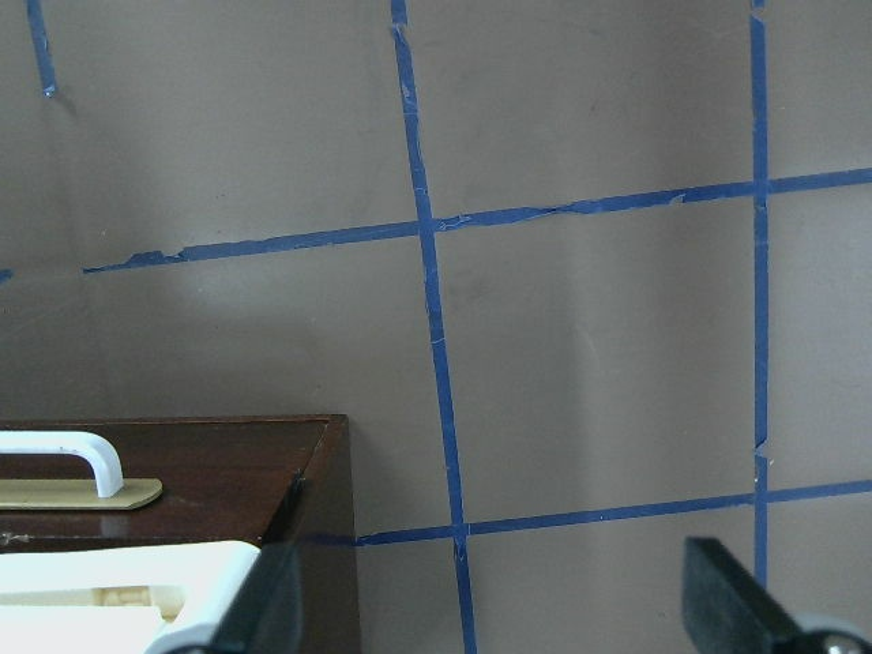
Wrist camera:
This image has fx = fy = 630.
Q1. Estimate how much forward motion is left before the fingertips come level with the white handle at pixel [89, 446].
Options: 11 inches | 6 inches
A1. 6 inches

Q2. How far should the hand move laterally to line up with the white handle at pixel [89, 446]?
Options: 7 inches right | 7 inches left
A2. 7 inches left

